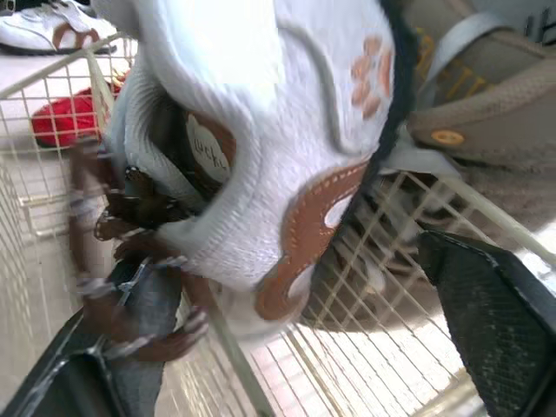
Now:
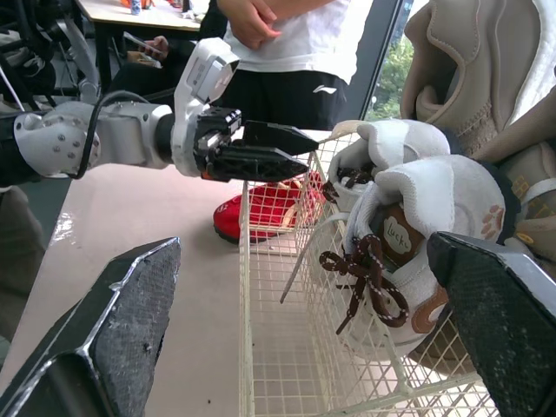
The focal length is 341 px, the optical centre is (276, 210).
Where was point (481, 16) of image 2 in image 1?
out of view
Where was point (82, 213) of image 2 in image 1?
out of view
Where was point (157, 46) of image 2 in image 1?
out of view
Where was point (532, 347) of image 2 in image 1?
on the gripper
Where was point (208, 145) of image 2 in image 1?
out of view
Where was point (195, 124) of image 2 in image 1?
out of view
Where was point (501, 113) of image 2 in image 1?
out of view
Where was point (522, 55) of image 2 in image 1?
out of view
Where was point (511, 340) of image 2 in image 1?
on the gripper
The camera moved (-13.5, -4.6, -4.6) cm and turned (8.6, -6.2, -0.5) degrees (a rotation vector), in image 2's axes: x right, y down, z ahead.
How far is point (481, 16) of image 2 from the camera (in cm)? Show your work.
Match in image 1: out of view, so can't triangulate
Depth ≈ 21.4 cm
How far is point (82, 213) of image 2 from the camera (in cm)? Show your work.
Match in image 1: out of view, so can't triangulate
Depth ≈ 41.4 cm
